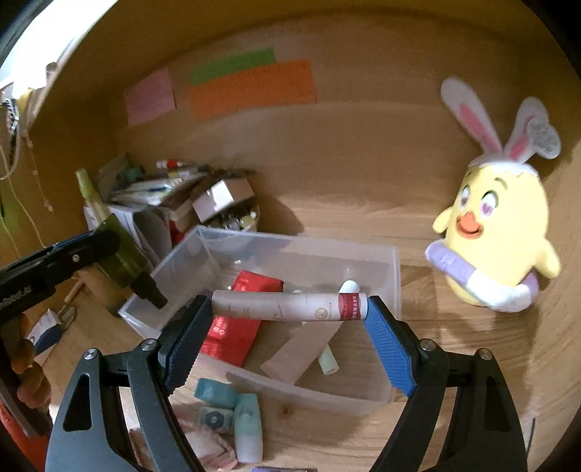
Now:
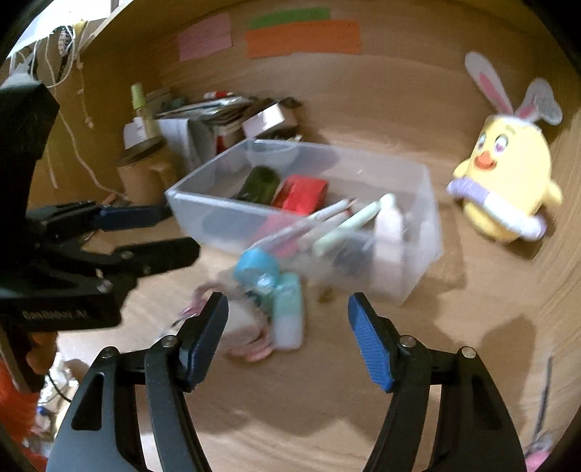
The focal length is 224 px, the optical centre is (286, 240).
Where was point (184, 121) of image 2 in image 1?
[130, 214]
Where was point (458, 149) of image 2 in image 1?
[437, 197]
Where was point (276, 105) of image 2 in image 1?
[225, 182]
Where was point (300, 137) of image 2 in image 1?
[256, 213]
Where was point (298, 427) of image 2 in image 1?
out of view
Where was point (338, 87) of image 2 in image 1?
[294, 146]
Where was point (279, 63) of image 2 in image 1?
[226, 124]
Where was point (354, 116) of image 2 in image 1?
[316, 179]
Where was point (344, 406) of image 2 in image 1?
out of view
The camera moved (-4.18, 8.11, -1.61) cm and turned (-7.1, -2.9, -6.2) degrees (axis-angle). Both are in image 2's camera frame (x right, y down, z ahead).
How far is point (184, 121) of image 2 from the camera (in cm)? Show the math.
Match in image 1: (130, 214)
Lens distortion: too large to triangulate
Estimated depth ≈ 25.5 cm
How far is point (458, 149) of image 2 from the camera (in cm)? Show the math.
Match in image 1: (437, 197)
Lens distortion: too large to triangulate
Estimated depth ≈ 25.6 cm
